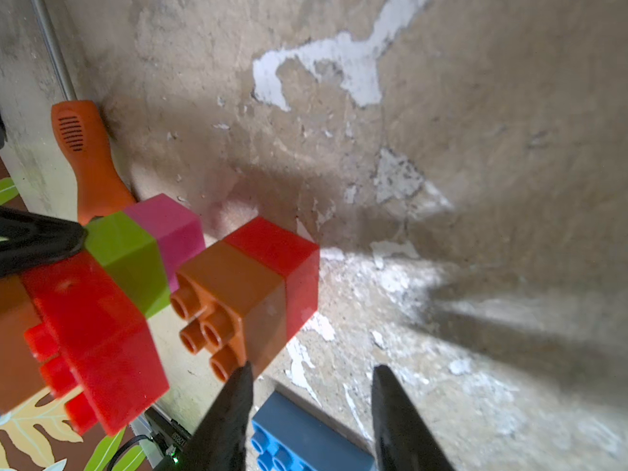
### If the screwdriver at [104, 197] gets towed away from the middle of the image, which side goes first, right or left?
left

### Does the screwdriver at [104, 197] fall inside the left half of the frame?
yes

